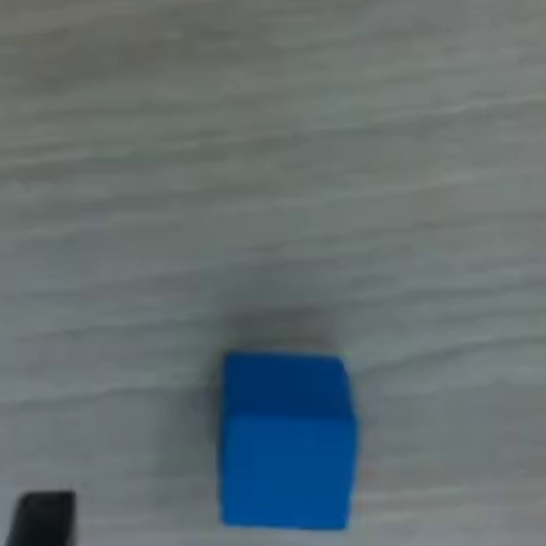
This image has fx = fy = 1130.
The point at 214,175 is zero inches above the tabletop.
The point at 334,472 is one inch above the tabletop.
